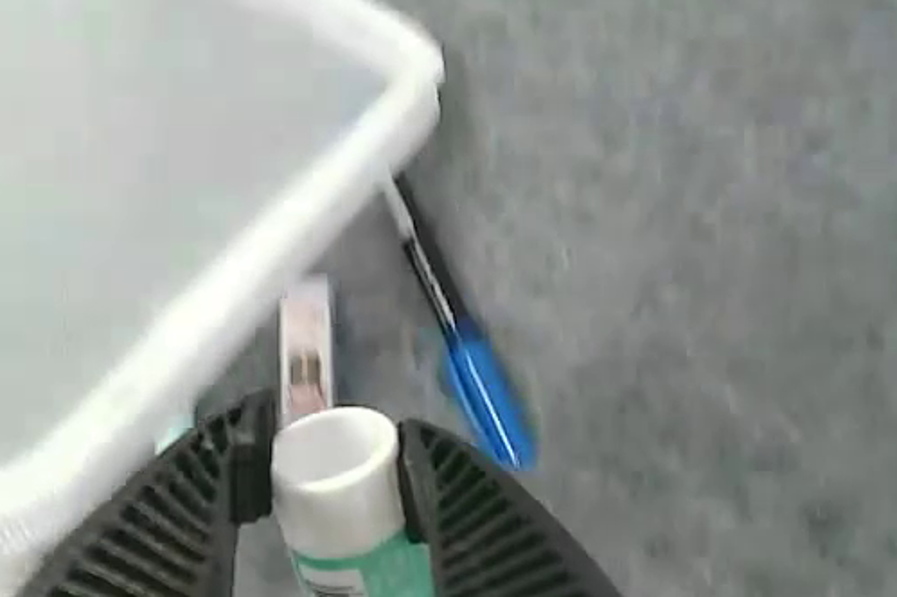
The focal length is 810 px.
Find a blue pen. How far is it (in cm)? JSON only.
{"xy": [464, 362], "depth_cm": 25.5}
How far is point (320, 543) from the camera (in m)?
0.122
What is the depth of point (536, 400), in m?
0.263
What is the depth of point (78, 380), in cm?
25.9
